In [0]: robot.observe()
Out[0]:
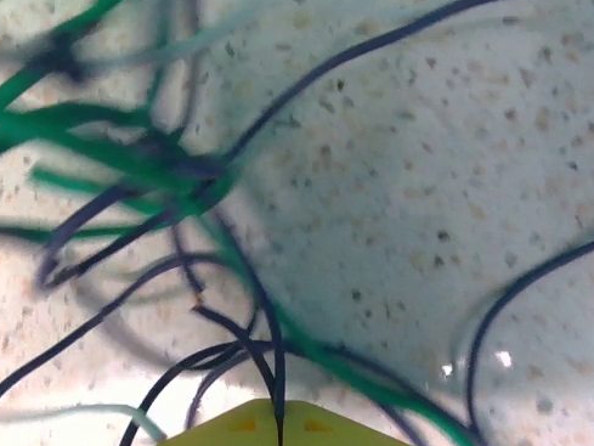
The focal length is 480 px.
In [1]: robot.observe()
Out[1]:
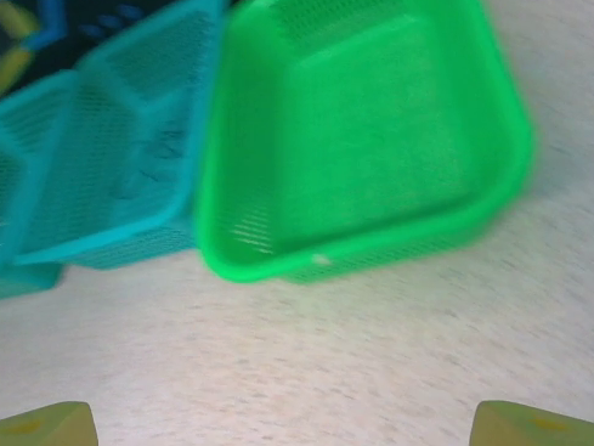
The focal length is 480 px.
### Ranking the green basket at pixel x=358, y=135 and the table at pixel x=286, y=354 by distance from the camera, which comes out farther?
The green basket.

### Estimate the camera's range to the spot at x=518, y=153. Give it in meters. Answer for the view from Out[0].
0.092 m.

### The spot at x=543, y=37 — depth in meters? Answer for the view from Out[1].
0.469 m.

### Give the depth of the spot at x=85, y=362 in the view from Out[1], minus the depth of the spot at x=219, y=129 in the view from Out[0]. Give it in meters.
0.431 m.

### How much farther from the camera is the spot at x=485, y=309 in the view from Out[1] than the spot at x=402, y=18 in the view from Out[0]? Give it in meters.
0.274 m.

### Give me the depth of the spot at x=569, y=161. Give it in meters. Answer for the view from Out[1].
0.394 m.

